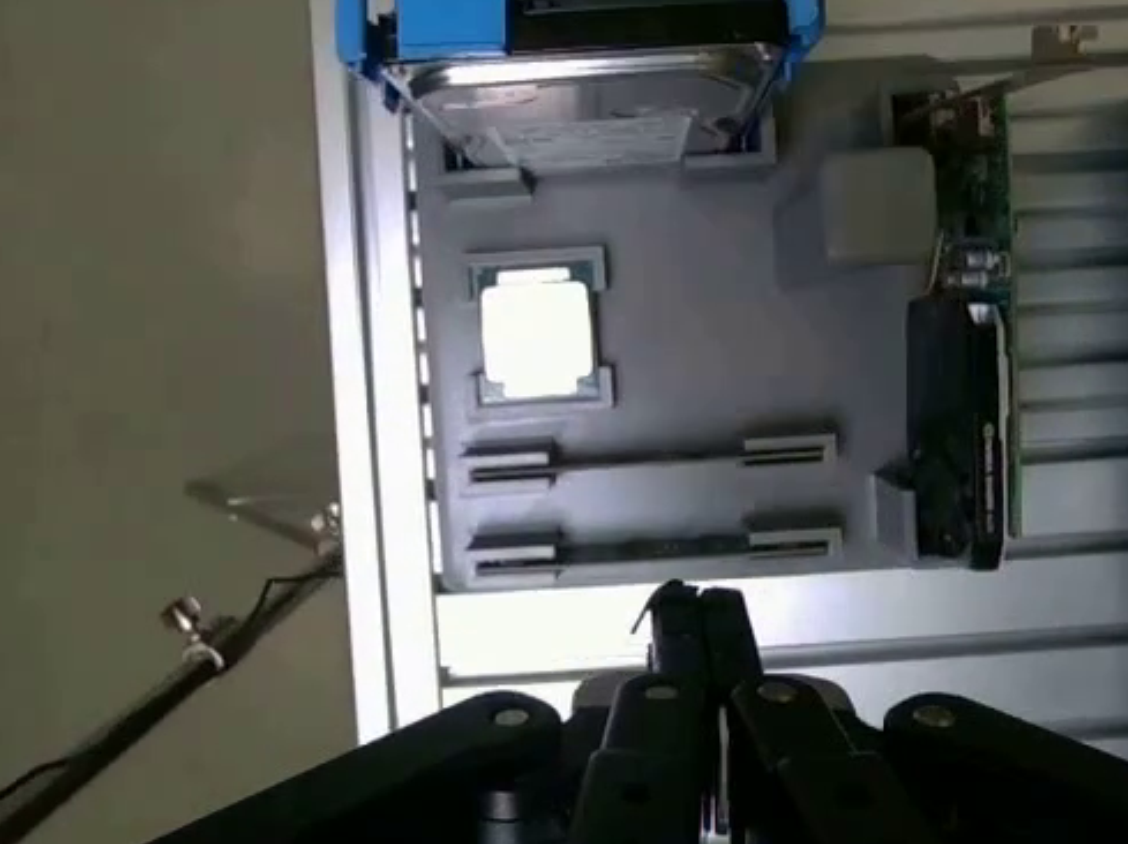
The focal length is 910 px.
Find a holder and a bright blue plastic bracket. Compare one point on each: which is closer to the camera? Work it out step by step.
Holder: at (672, 317), depth ≈ 36.3 cm
Bright blue plastic bracket: at (455, 14), depth ≈ 21.2 cm
Compare the depths: 21.2 < 36.3
Closer to the camera: bright blue plastic bracket
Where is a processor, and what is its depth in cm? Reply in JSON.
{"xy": [538, 335], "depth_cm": 35.1}
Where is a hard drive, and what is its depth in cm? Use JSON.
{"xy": [577, 100], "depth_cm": 24.2}
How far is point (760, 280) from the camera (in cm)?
36.2
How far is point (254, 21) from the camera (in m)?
1.227
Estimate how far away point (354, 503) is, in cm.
37.6
